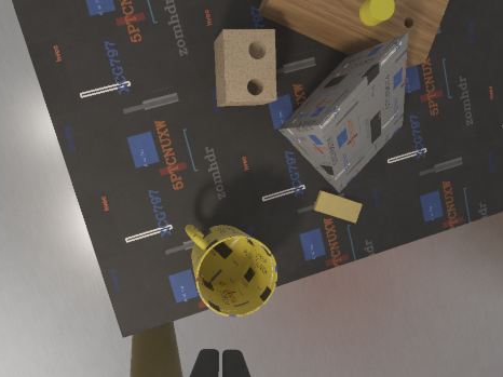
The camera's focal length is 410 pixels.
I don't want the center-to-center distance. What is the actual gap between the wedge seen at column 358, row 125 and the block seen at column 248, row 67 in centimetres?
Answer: 4 cm.
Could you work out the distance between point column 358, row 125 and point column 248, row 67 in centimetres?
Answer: 15 cm.
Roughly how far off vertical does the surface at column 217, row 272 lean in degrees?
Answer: 90 degrees.
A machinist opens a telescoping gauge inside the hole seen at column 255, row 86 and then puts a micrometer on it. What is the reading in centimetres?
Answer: 2 cm.
